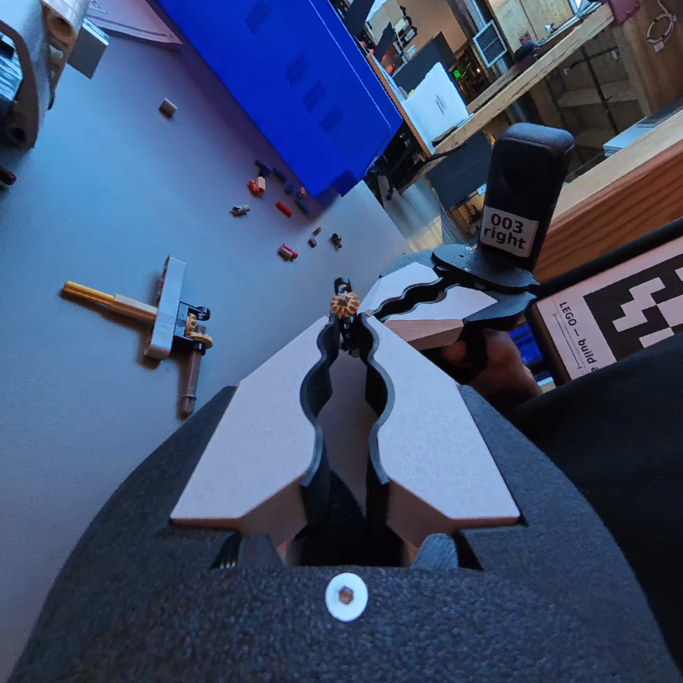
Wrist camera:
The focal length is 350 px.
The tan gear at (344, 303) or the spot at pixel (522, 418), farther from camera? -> The spot at pixel (522, 418)
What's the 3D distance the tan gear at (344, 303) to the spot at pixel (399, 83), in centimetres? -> 555.2 centimeters
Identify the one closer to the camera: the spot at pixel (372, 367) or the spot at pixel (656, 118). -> The spot at pixel (372, 367)
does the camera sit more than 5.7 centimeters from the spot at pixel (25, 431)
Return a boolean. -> True
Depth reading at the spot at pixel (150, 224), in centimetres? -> 18.6 centimeters
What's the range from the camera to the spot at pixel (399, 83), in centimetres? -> 457.3 centimeters
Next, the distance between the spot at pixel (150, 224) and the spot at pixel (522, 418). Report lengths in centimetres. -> 30.0 centimeters
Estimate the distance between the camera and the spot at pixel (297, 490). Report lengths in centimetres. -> 6.8 centimeters
